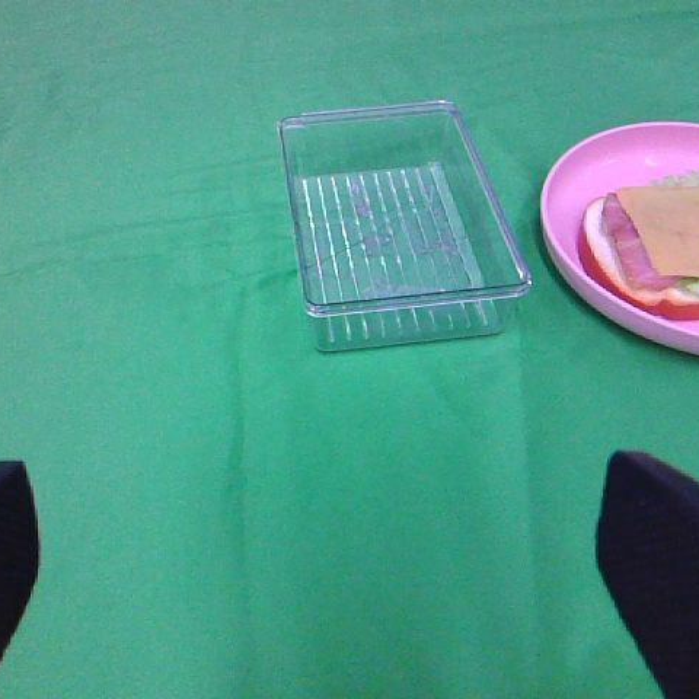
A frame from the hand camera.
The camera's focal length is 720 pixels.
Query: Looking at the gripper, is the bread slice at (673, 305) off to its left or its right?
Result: right
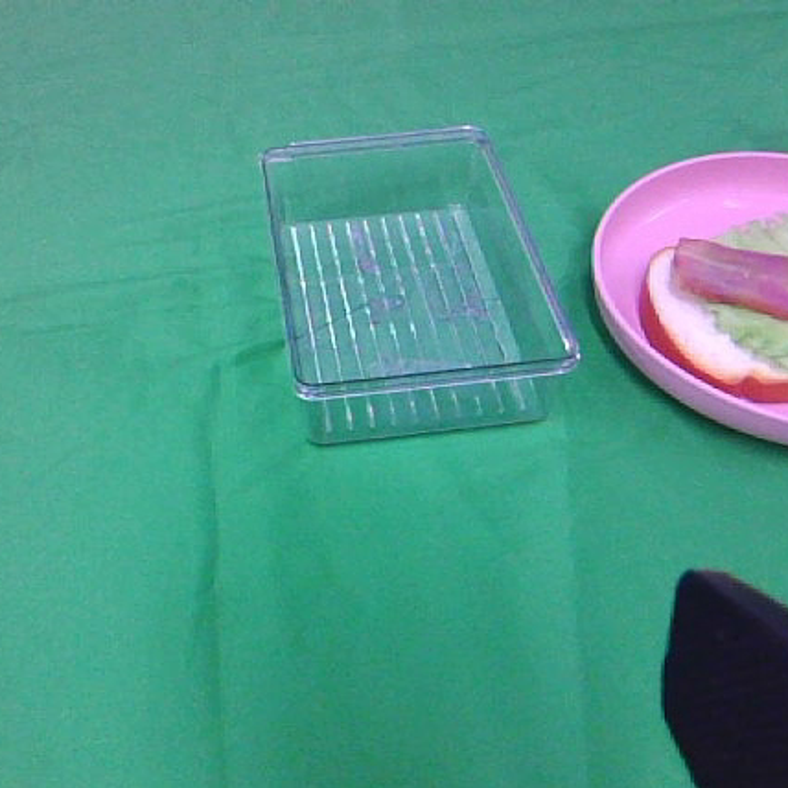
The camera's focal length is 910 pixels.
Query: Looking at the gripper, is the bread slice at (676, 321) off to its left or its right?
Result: right
